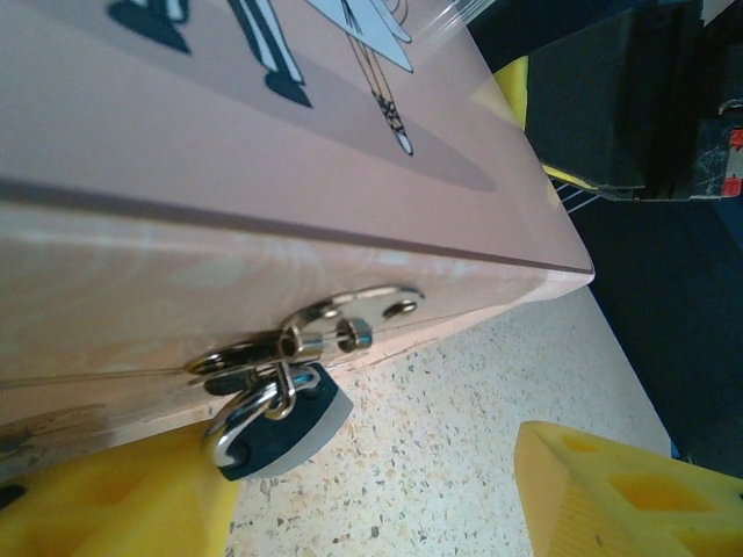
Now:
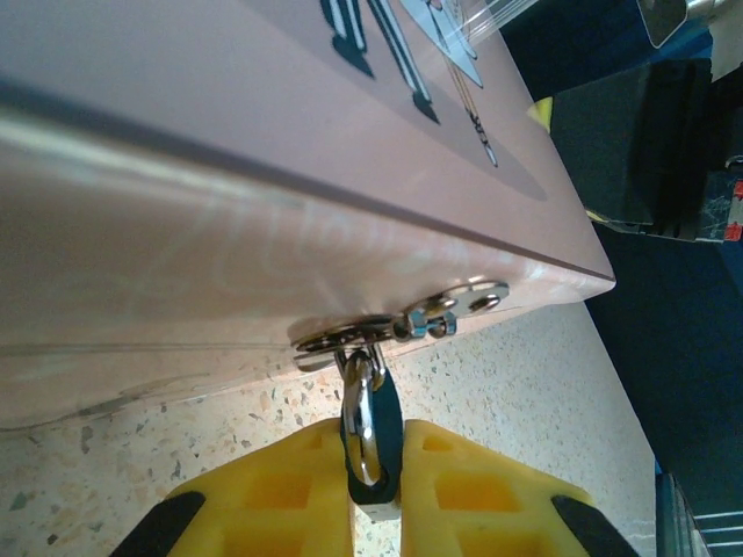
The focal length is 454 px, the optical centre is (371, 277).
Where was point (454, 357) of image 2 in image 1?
[435, 354]
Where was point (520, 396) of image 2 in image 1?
[514, 389]
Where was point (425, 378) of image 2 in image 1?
[400, 378]
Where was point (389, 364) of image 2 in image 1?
[357, 370]
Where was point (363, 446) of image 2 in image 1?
moved
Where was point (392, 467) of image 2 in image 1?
moved
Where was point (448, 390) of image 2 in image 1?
[428, 389]
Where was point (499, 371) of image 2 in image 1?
[489, 365]
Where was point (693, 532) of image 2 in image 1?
hidden
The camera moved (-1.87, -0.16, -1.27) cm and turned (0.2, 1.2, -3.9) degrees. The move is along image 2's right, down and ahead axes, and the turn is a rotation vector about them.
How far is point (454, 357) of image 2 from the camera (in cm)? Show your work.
Same point in image 1: (435, 354)
Lens distortion: small
With the camera's turn undone = (435, 354) rotated by (-0.2, -1.2, 3.9) degrees = (420, 359)
Shift in x = 420 − 454 = -34 px
Pixels from centre = 420 − 371 = 49 px
Depth = (focal length × move right − pixels from centre × move ahead) / shift = (454 × (-1.87) − 49 × (-1.27)) / (-34) = (-848.98 − (-62.23)) / (-34) = -786.75 / (-34) = 23.1 cm
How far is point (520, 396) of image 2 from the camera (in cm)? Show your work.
Same point in image 1: (514, 389)
Lens distortion: small
With the camera's turn undone = (514, 389) rotated by (-0.2, -1.2, 3.9) degrees = (496, 399)
Shift in x = 496 − 520 = -24 px
Pixels from centre = 496 − 371 = 125 px
Depth = (focal length × move right − pixels from centre × move ahead) / shift = (454 × (-1.87) − 125 × (-1.27)) / (-24) = (-848.98 − (-158.75)) / (-24) = -690.23 / (-24) = 28.8 cm
